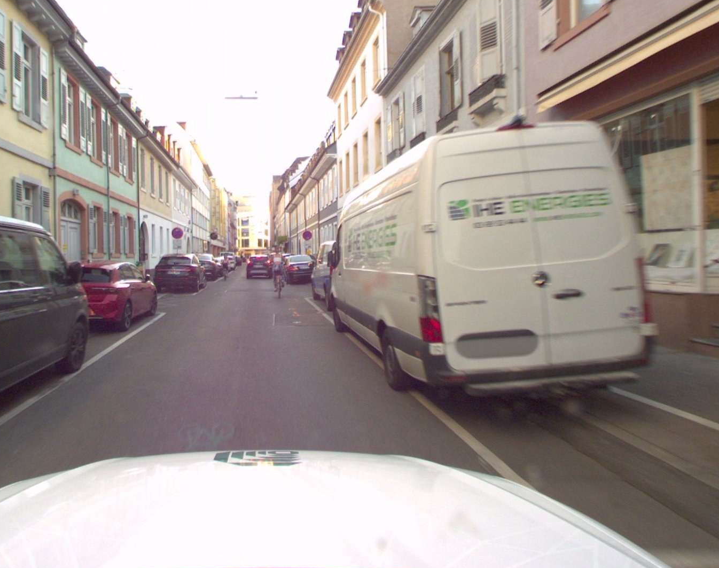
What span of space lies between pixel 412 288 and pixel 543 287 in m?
1.06

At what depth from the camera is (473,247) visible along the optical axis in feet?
15.6

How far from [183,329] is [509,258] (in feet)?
24.7

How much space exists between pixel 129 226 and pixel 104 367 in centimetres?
1889

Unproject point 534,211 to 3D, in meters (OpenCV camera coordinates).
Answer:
(1.45, -0.62, 4.82)

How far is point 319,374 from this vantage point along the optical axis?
21.9 feet

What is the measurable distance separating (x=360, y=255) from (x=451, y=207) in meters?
2.83

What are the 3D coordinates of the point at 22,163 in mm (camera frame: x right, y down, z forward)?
(-8664, -3056, 11828)

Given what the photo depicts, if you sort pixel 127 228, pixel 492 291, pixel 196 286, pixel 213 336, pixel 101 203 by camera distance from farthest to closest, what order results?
pixel 127 228 → pixel 196 286 → pixel 101 203 → pixel 213 336 → pixel 492 291

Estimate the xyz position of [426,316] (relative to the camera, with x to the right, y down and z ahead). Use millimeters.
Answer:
(541, 261, 4729)

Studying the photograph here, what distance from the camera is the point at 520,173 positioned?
482 centimetres

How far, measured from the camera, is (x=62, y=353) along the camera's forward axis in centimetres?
591

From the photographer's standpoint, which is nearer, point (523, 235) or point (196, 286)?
point (523, 235)

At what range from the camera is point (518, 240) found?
479 cm

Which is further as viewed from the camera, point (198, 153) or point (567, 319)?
point (198, 153)

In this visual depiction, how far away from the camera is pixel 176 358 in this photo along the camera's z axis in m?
7.45

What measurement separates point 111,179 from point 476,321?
19.7 m

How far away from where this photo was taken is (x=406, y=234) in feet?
16.7

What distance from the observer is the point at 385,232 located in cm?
588

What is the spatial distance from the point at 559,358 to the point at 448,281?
1120 mm

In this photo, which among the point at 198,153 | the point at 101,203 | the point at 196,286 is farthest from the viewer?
the point at 198,153

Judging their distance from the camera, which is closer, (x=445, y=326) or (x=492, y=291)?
(x=492, y=291)

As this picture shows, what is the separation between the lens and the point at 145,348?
27.4ft
